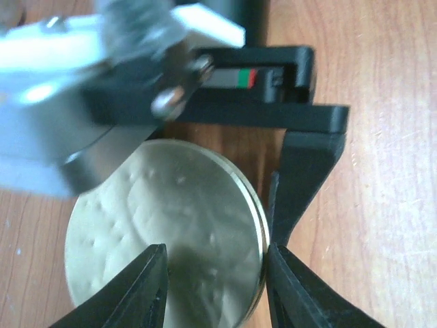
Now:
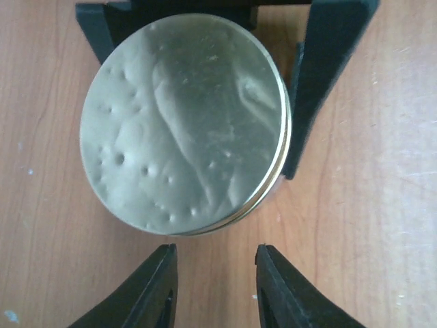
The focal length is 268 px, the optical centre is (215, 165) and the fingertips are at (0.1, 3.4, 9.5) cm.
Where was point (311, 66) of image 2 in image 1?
[286, 192]
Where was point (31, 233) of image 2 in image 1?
[19, 320]
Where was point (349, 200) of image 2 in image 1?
[340, 281]
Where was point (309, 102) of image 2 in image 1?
[287, 220]
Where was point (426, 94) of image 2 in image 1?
[402, 176]
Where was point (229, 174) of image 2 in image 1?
[221, 292]
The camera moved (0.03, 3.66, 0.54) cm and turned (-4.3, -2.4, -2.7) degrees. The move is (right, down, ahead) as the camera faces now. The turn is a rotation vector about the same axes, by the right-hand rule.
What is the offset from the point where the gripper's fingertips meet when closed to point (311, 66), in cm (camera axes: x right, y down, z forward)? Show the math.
In image 1: (286, 192)
Lens distortion: small
With the camera's turn undone = (286, 192) rotated by (4.3, 2.4, 2.7) degrees = (297, 176)
Parallax in y = 176 - 66 = 110 px
Pixels from centre = 176 - 165 = 11 px
Depth = (focal length * move down - pixels from centre * move ahead) / parallax = (268 * 3.66 - 11 * 0.54) / 110 = (980.88 - 5.94) / 110 = 974.94 / 110 = 8.9 cm
Right of the camera = (x - centre x) * depth / focal length = (311 - 215) * 8.9 / 268 = 3.2 cm
Down from the camera = (y - centre y) * depth / focal length = (66 - 165) * 8.9 / 268 = -3.3 cm
From the fingertips = (right, down, depth) - fingertips = (3.2, -3.3, 8.9) - (0.1, 3.4, 9.5) = (3.1, -6.7, -0.6) cm
Between the fingers? no
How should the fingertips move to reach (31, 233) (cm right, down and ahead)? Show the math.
In image 1: (19, 320)
Lens distortion: small
With the camera's turn undone = (19, 320) rotated by (4.3, 2.4, 2.7) degrees = (36, 282)
Parallax in y = 282 - 233 = 49 px
Pixels from centre = 282 - 165 = 117 px
Depth = (focal length * move down - pixels from centre * move ahead) / parallax = (268 * 3.66 - 117 * 0.54) / 49 = (980.88 - 63.18) / 49 = 917.7 / 49 = 18.7 cm
Right of the camera ≈ -13.0 cm
Down from the camera ≈ 4.8 cm
From the fingertips = (right, down, depth) - fingertips = (-13.0, 4.8, 18.7) - (0.1, 3.4, 9.5) = (-13.1, 1.4, 9.2) cm
Between the fingers? no
